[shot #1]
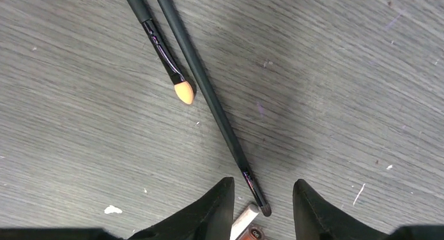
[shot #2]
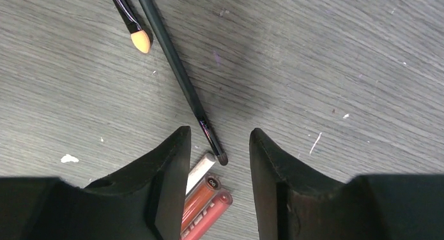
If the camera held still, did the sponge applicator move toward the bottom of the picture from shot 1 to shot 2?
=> no
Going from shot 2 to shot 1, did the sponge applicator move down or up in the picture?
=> down
